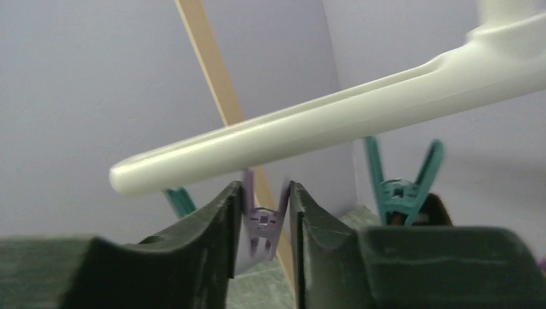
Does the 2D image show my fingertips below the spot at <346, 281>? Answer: No.
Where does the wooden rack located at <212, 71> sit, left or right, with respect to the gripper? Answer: Left.
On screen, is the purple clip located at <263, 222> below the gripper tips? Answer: Yes.
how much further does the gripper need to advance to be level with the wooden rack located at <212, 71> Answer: 19.5 centimeters.
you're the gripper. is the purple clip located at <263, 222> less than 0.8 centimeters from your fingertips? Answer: No.
